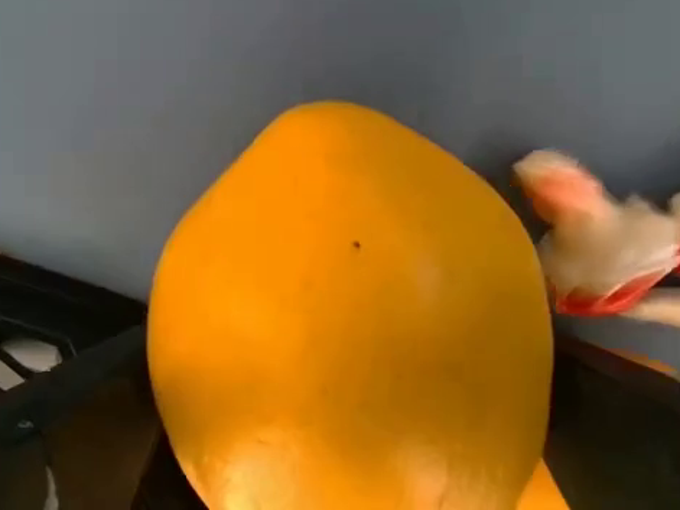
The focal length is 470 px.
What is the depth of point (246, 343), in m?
0.069
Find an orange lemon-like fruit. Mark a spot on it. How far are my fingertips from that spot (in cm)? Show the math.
Where the fingertips would meet: pixel (326, 337), depth ≈ 11.0 cm
Orange lemon-like fruit: pixel (351, 308), depth ≈ 6.5 cm
Forward = object depth − fingertip depth = 6.5 − 11.0 = -4.5 cm
Right of the fingertips ≈ -0.1 cm
Down from the fingertips ≈ -1.2 cm
Total distance = √(forward² + right² + down²) = √((-4.5)² + (-0.1)² + (-1.2)²) = 4.7 cm
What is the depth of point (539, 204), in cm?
9.5
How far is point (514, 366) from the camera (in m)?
0.069
